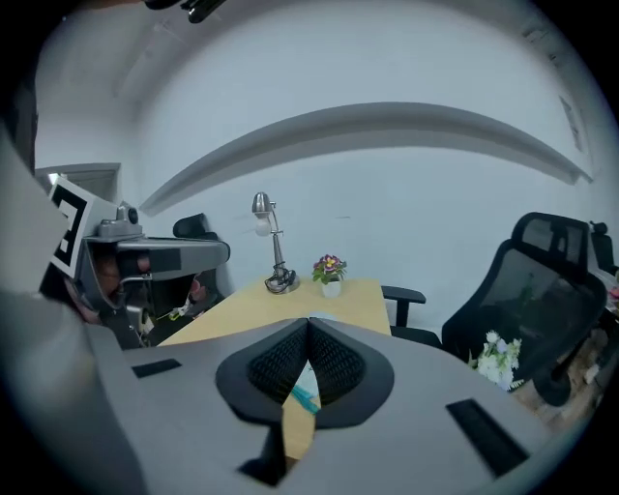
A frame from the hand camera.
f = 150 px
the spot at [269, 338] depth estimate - 0.072 meters.
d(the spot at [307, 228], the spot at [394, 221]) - 0.468 meters.
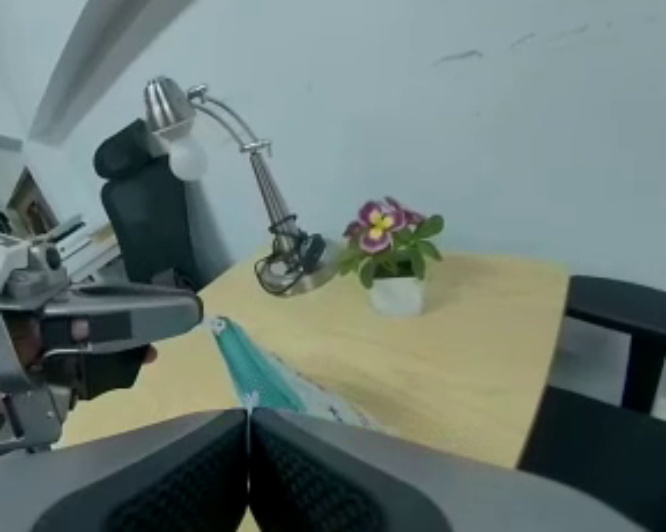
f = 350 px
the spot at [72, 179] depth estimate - 1.787 meters.
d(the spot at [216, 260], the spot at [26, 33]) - 1.266 meters.
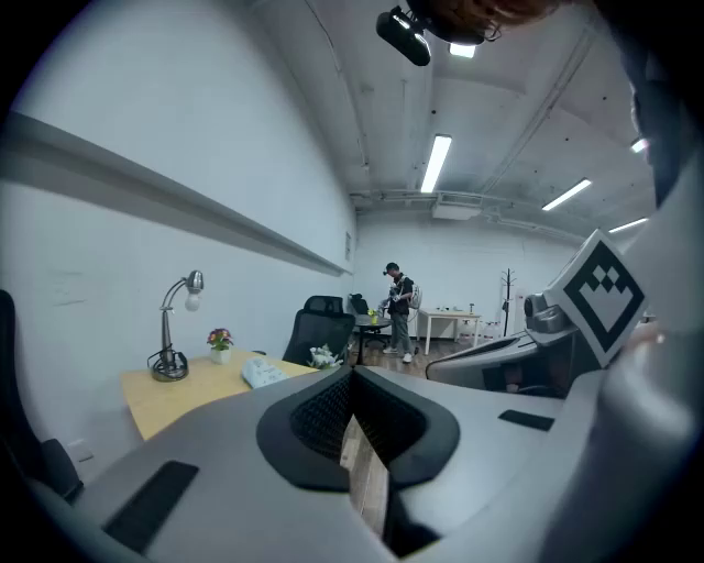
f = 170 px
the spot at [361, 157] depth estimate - 2.234 meters.
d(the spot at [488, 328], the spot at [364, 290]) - 2.951 meters.
